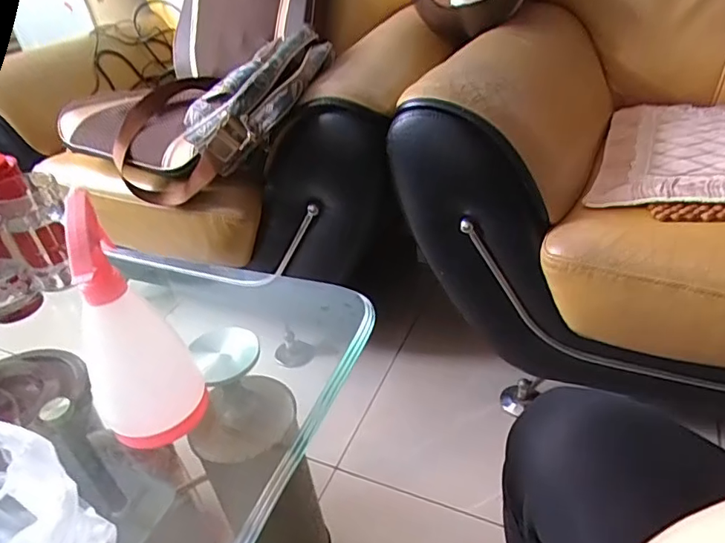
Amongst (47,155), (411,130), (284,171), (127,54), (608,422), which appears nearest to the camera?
(608,422)

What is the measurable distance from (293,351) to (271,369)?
0.06 m

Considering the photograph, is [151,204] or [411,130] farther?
[151,204]

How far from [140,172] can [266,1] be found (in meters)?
0.50

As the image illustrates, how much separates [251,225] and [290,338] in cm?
34.4

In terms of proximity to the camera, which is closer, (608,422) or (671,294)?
(608,422)

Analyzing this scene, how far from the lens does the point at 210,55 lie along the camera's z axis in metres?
1.25

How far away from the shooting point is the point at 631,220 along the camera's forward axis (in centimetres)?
70.3

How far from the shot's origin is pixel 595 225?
702 millimetres

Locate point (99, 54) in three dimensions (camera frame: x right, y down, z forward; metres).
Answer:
(-0.676, -0.559, 1.368)

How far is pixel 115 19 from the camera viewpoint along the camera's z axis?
1515mm

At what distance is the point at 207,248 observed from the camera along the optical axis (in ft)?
3.29

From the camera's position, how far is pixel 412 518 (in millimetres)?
852

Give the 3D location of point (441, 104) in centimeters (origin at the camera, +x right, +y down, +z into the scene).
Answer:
(10.4, -21.9, 69.8)

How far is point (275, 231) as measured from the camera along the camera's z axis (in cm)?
95.7

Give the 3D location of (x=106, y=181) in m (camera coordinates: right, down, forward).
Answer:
(-0.517, -0.182, 1.074)

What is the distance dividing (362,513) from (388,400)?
8.80 inches

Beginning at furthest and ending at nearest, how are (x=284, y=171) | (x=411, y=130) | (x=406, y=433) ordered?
(x=406, y=433)
(x=284, y=171)
(x=411, y=130)

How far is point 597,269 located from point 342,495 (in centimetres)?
54.6

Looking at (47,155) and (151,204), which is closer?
(151,204)

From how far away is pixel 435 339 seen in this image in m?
1.10

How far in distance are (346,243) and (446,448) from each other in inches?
16.14

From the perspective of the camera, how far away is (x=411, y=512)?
86.0cm
